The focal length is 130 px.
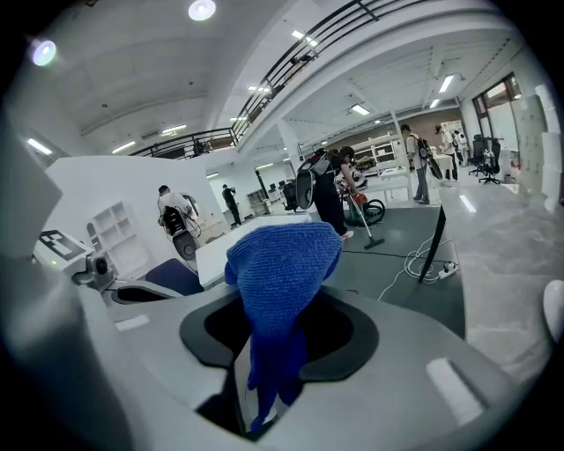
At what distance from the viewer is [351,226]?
2.002 m

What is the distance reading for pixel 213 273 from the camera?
537mm

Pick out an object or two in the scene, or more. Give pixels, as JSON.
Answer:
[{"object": "cloth", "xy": [279, 272]}]

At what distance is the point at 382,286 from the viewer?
2.858 feet

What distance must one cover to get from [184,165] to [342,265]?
3.407m

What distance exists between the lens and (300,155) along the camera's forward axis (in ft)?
9.354

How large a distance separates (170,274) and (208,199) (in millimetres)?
2297

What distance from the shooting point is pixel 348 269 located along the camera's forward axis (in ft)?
4.014

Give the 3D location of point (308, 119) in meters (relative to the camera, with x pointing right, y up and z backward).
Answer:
(0.857, 3.287, -3.555)

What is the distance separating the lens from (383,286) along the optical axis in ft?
2.847

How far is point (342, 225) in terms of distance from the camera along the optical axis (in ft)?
5.487

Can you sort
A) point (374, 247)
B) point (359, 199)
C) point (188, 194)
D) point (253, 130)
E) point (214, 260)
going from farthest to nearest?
point (253, 130) > point (188, 194) > point (359, 199) > point (374, 247) > point (214, 260)

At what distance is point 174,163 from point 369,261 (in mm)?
3728

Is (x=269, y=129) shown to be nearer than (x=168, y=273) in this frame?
No

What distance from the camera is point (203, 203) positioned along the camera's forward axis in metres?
2.625

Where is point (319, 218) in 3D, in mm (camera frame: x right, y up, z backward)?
(834, 111, -2885)

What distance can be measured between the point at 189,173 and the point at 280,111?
2428mm

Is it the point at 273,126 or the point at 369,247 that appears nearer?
the point at 369,247
